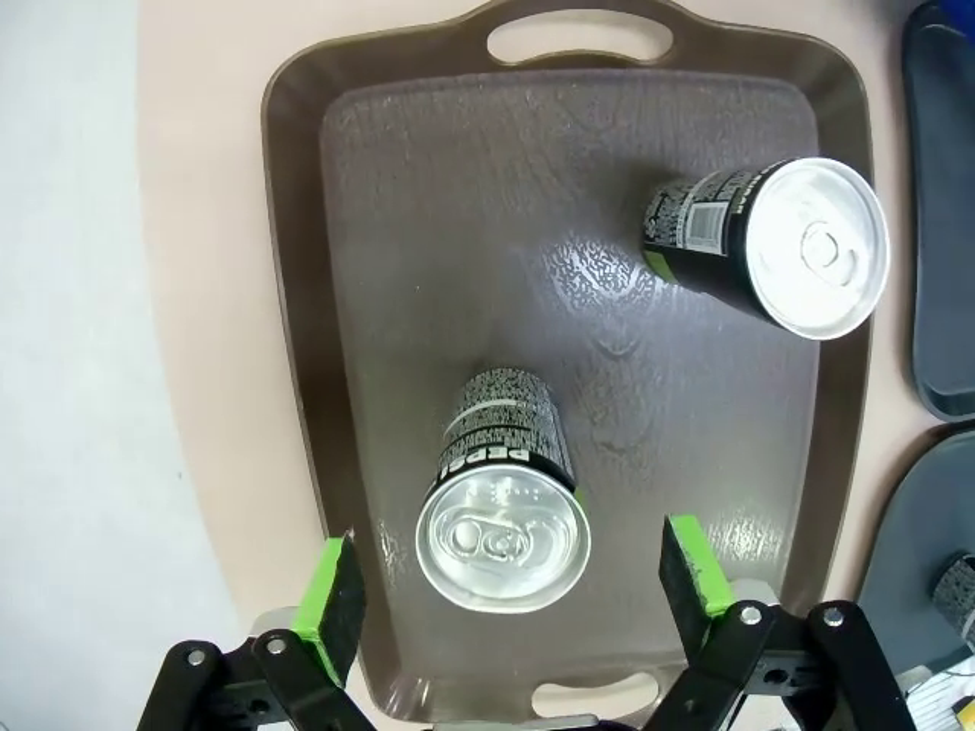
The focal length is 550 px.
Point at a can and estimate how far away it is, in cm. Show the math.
Pixel: (503, 526)
Edge pixels: (419, 516), (571, 473)
Size in the image = sqrt((571 - 419)^2 + (516 - 473)^2) = 158 px
True size ≈ 4.7 cm
Depth = focal length * true size / size in the image = 550 * 4.7 / 158 = 16.4 cm
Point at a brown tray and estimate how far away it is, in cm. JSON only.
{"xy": [482, 189], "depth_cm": 24.2}
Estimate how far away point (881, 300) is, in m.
0.254
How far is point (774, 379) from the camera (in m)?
0.265
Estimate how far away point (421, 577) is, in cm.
30.4
